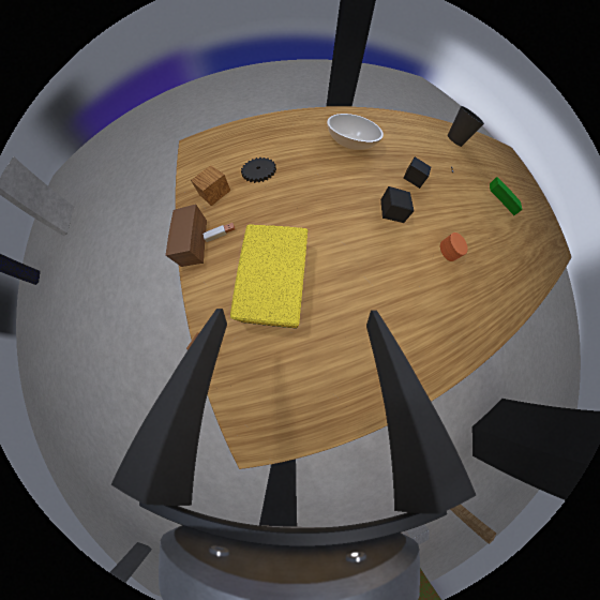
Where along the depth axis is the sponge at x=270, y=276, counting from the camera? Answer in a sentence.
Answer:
The camera is separated from the sponge at x=270, y=276 by 188 mm.
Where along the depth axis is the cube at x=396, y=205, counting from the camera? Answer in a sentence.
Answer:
The camera is separated from the cube at x=396, y=205 by 216 mm.
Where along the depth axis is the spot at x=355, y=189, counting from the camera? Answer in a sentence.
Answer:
The camera is separated from the spot at x=355, y=189 by 256 mm.
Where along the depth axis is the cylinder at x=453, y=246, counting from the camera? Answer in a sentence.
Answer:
The camera is separated from the cylinder at x=453, y=246 by 215 mm.
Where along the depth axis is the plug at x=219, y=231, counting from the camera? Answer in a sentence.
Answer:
The camera is separated from the plug at x=219, y=231 by 226 mm.
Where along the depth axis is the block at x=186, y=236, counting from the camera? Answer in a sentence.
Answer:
The camera is separated from the block at x=186, y=236 by 195 mm.
